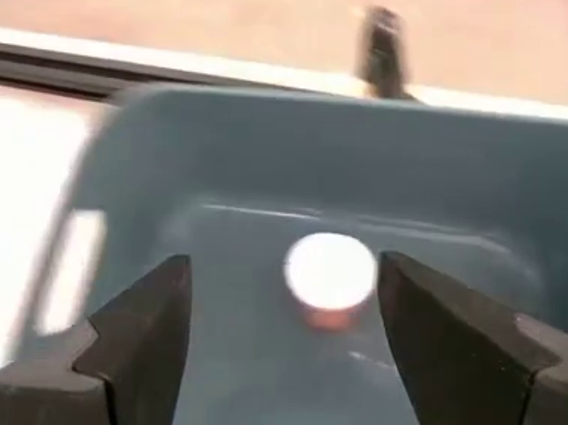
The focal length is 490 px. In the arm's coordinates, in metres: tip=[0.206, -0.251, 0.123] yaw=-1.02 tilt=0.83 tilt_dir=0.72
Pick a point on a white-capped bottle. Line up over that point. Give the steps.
White-capped bottle: at (331, 274)
Going straight down, the gripper lands at: (322, 355)
Offset right in the picture ≈ 0.007 m
Offset up in the picture ≈ 0.018 m
Picture right, in the arm's axes = (cos(yaw), sin(yaw)) = (cos(-1.02), sin(-1.02)) = (0.523, -0.852)
Picture up, in the arm's axes = (-sin(yaw), cos(yaw)) = (0.852, 0.523)
Move = offset right * picture right + offset up * picture up = 0.007 * (0.523, -0.852) + 0.018 * (0.852, 0.523) = (0.019, 0.003) m
New position = tip + move = (0.206, -0.251) + (0.019, 0.003) = (0.225, -0.248) m
Distance to move = sqrt(0.019^2 + 0.003^2) = 0.019 m
Already lined up (within 0.02 m)? 0.019 < 0.02, so yes
